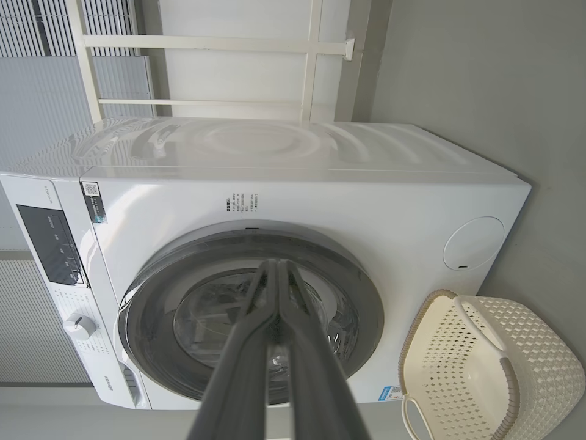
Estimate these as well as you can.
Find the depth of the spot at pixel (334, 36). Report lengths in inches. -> Approximately 42.8 in.
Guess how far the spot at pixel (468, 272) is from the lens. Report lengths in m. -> Estimated at 0.533 m.
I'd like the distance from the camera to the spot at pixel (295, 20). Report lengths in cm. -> 102.7 cm.
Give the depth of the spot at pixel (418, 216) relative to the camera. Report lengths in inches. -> Looks like 18.2 in.
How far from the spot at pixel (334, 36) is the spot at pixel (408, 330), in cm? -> About 100.7 cm apart.
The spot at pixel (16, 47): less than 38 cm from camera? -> No
